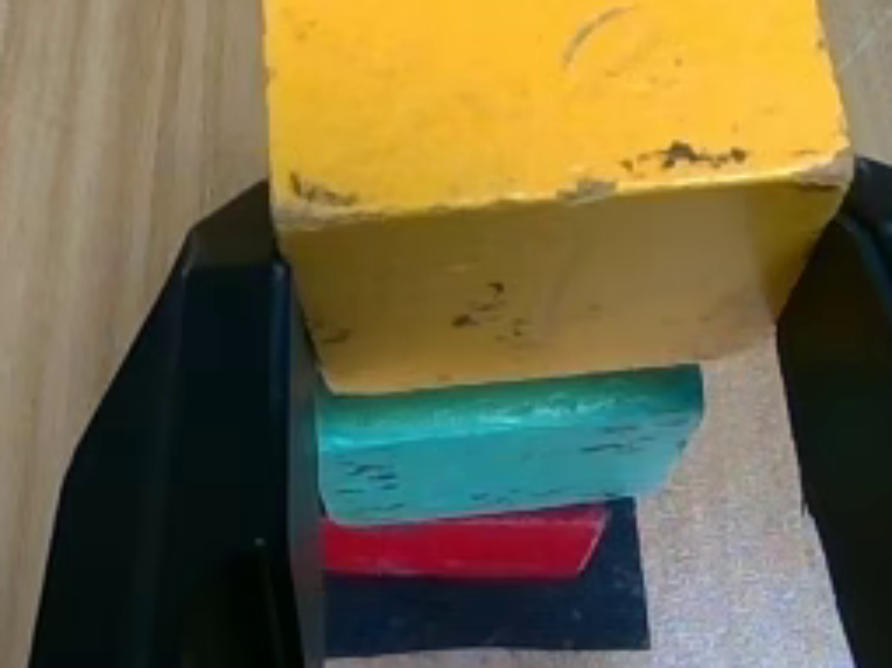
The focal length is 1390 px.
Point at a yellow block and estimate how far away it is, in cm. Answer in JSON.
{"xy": [557, 155], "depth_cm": 9.9}
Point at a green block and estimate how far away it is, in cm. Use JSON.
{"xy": [449, 452], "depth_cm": 13.7}
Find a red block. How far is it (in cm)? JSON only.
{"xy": [498, 547], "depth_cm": 18.5}
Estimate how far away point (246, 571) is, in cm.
8.2
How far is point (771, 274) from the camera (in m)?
0.11
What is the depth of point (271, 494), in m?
0.09
